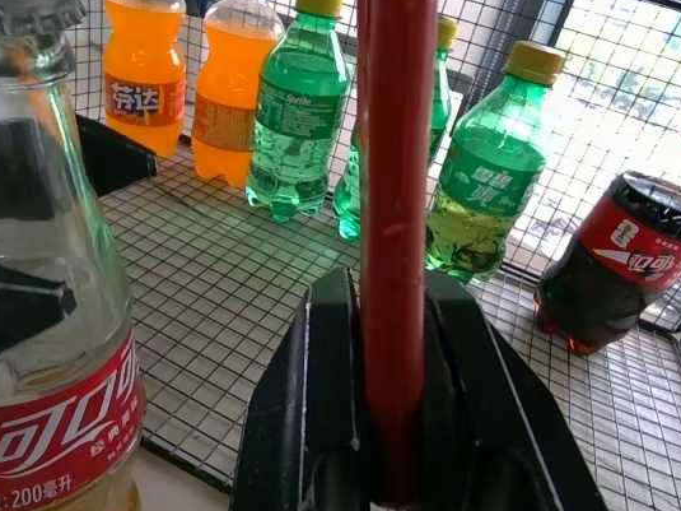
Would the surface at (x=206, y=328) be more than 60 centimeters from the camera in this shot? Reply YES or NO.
NO
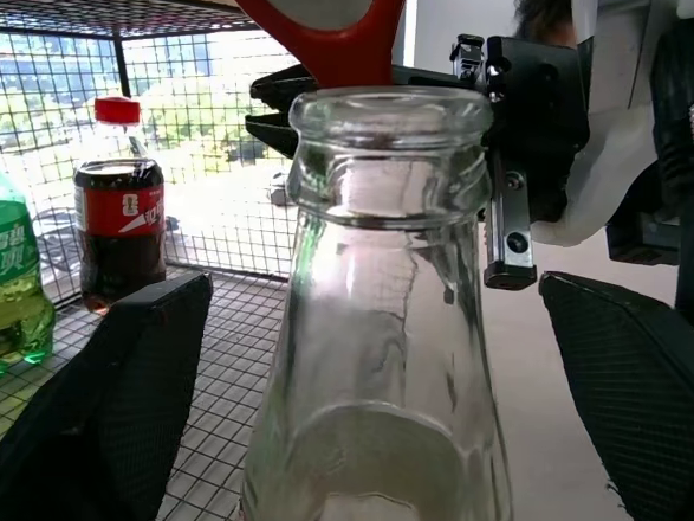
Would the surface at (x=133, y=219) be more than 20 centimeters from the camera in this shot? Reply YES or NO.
YES
